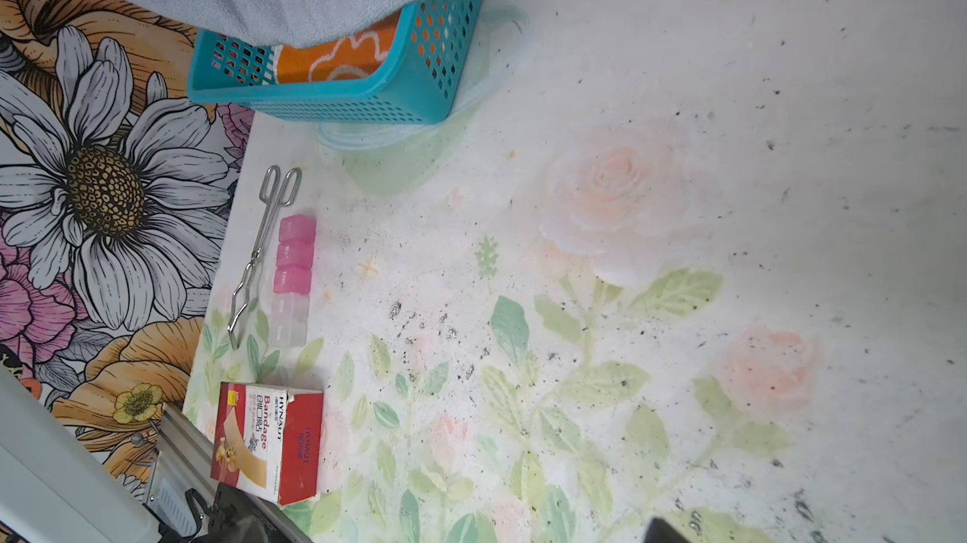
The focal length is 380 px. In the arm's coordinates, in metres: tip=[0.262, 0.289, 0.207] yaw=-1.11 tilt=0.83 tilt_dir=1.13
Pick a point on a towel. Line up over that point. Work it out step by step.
Towel: pixel (300, 5)
Going straight down, the gripper lands at: (611, 441)
Offset right in the picture ≈ -0.191 m
Offset up in the picture ≈ 0.317 m
Picture right, in the arm's axes = (cos(yaw), sin(yaw)) = (cos(-1.11), sin(-1.11)) = (0.445, -0.896)
Picture up, in the arm's axes = (-sin(yaw), cos(yaw)) = (0.896, 0.445)
Move = offset right × picture right + offset up × picture up = -0.191 × (0.445, -0.896) + 0.317 × (0.896, 0.445) = (0.199, 0.312) m
Goal = tip + move = (0.262, 0.289) + (0.199, 0.312) = (0.461, 0.601) m
Distance to move = √(0.199² + 0.312²) = 0.370 m
Lined up already (within 0.02 m)? 0.370 ≥ 0.02, so no
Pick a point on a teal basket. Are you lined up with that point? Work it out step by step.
Teal basket: pixel (409, 90)
Going straight down, the gripper lands at: (611, 441)
Offset right in the picture ≈ -0.121 m
Offset up in the picture ≈ 0.252 m
Picture right, in the arm's axes = (cos(yaw), sin(yaw)) = (cos(-1.11), sin(-1.11)) = (0.445, -0.896)
Picture up, in the arm's axes = (-sin(yaw), cos(yaw)) = (0.896, 0.445)
Move = offset right × picture right + offset up × picture up = -0.121 × (0.445, -0.896) + 0.252 × (0.896, 0.445) = (0.172, 0.221) m
Goal = tip + move = (0.262, 0.289) + (0.172, 0.221) = (0.434, 0.510) m
Distance to move = √(0.172² + 0.221²) = 0.280 m
Lined up (within 0.02 m)? 0.280 ≥ 0.02, so no
